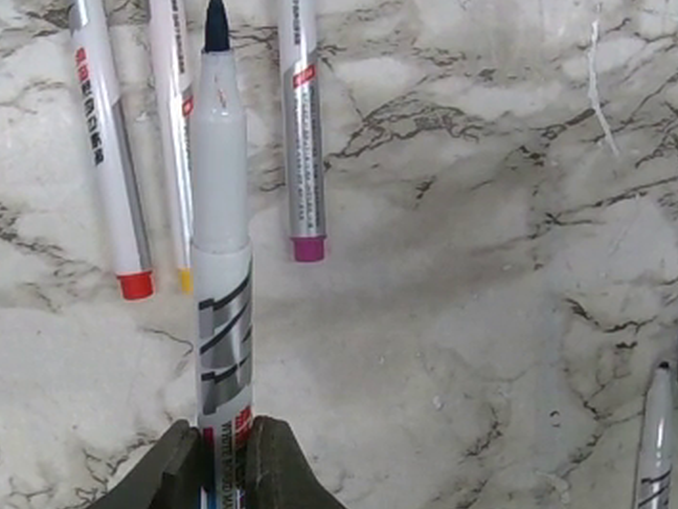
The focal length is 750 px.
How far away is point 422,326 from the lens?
9.22 inches

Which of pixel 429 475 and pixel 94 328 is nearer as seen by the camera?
pixel 94 328

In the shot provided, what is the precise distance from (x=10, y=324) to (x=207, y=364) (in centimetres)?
11.4

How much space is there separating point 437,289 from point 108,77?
113mm

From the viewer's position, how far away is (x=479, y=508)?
24.7cm

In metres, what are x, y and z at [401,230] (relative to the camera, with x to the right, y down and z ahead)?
(0.018, -0.007, 0.229)

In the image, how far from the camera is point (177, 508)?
9.9 centimetres

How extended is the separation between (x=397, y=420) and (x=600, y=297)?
0.243 feet

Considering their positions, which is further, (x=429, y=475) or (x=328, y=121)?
(x=429, y=475)

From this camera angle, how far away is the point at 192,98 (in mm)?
206

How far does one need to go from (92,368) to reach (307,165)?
0.285 ft

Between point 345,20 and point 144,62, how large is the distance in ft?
0.187

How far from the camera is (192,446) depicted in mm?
123

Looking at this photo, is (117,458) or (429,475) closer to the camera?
(117,458)

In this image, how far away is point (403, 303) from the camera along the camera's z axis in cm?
23.2

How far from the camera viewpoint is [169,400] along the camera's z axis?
22.2 cm

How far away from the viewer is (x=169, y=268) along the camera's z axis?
8.55 inches

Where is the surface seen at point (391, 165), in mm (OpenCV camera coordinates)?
(15, -25, 226)

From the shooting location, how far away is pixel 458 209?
0.231 metres

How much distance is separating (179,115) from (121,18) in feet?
0.102

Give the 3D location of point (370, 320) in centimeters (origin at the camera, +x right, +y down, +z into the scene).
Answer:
(0.9, 2.0, 23.1)
